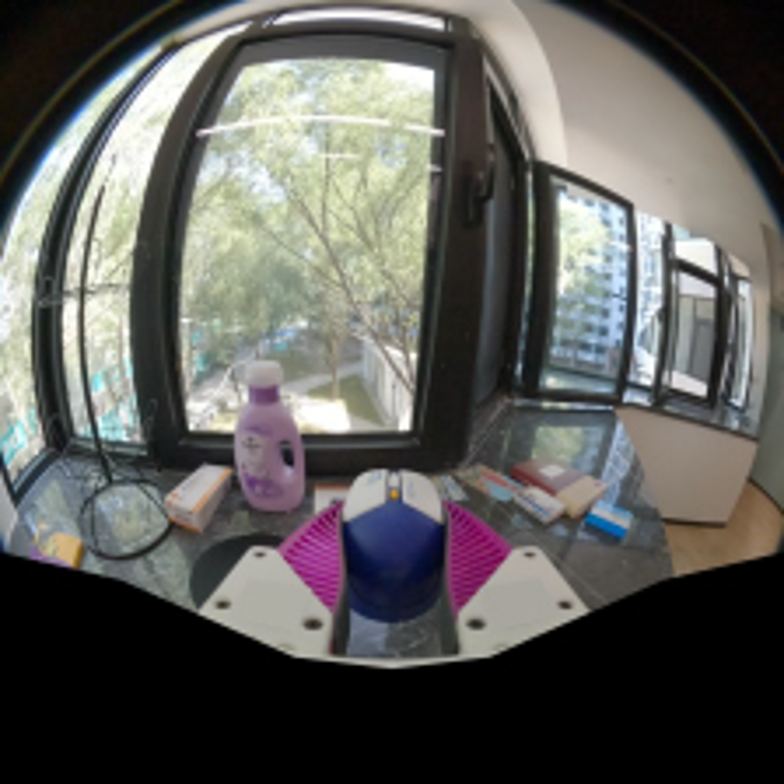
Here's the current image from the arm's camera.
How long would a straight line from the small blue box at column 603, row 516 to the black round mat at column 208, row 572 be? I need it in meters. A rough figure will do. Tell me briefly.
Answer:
Just about 0.72 meters.
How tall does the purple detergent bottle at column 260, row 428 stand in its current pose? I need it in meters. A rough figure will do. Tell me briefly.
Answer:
It stands 0.26 meters high.
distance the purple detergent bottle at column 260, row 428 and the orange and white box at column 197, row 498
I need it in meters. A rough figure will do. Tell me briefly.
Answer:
That's roughly 0.18 meters.
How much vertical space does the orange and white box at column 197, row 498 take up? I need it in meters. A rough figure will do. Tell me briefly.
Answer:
Its top is 0.06 meters up.
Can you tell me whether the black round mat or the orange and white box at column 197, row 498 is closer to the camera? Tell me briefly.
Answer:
I'd say the black round mat.
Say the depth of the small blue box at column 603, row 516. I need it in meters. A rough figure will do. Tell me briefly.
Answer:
Close to 0.47 meters.
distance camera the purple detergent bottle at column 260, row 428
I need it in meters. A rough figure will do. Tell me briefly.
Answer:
0.46 meters or so.
